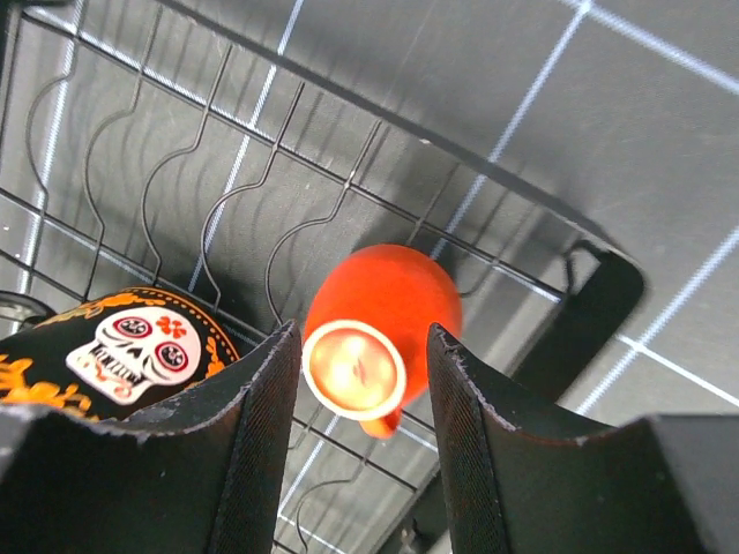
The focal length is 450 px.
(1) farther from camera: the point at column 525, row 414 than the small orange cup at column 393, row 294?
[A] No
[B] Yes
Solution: [A] No
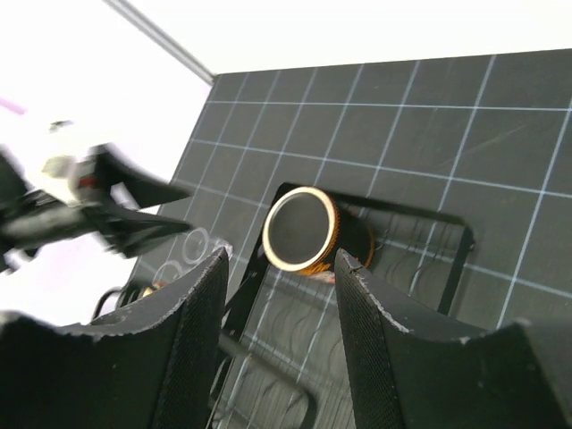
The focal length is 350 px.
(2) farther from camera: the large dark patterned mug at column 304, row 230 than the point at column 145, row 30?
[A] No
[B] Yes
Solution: [A] No
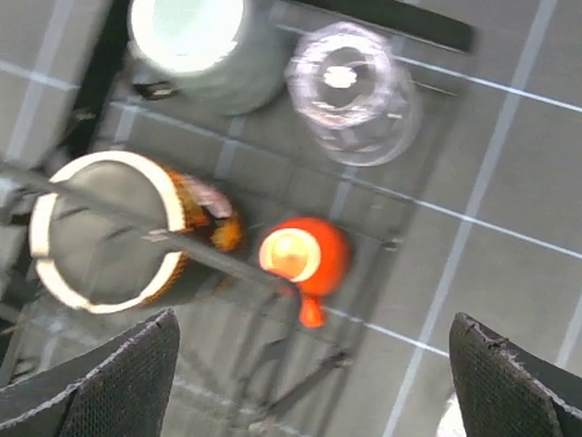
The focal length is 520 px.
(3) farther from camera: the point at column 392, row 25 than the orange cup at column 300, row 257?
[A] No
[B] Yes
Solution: [B] Yes
